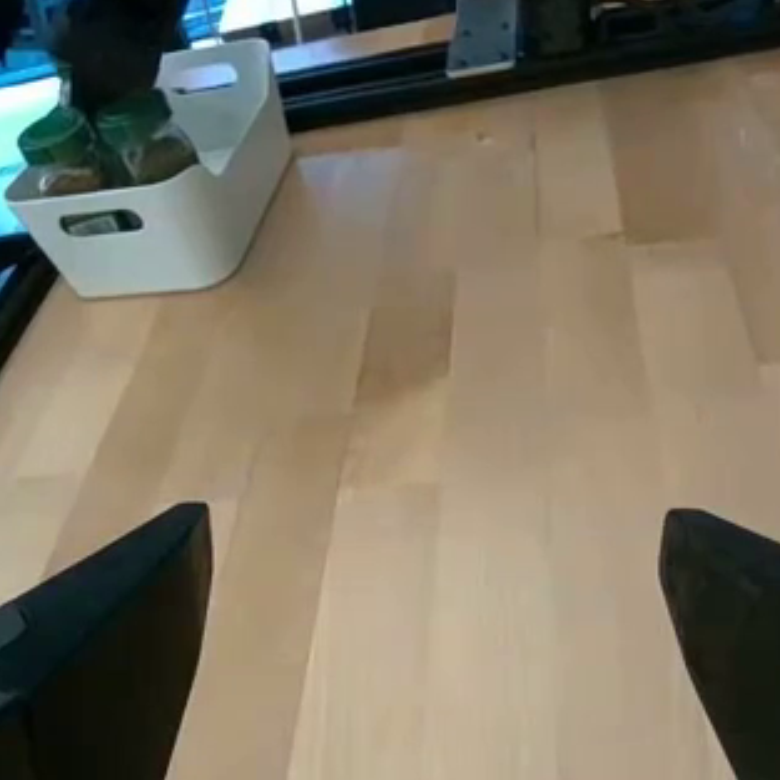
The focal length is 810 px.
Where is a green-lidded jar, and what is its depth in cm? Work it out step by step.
Position in the image: (140, 130)
Edges: (125, 97), (165, 177)
Span in the image = √((165 − 125)² + (177 − 97)²) = 89 px
Actual span ≈ 4.9 cm
Distance from the camera = focal length × actual span / span in the image = 810 × 4.9 / 89 = 44.6 cm
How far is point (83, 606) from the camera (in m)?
0.074
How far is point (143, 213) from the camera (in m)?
0.467
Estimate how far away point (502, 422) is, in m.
0.376
